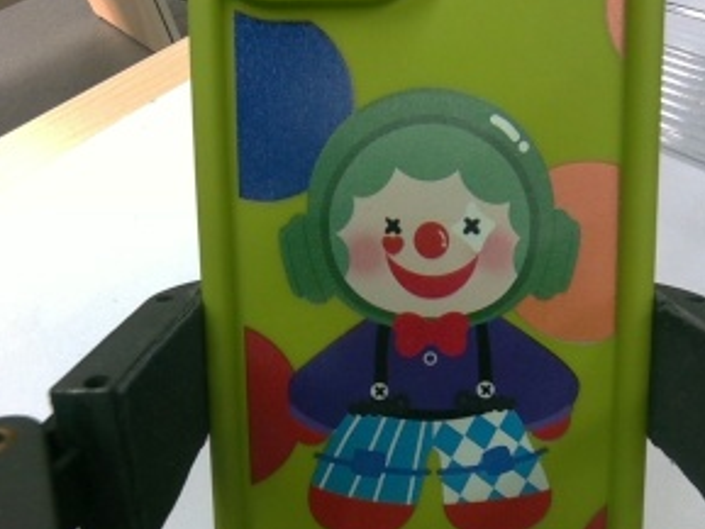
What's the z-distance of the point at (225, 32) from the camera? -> Its depth is about 7.7 centimetres.
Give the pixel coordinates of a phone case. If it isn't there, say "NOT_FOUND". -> (423, 274)
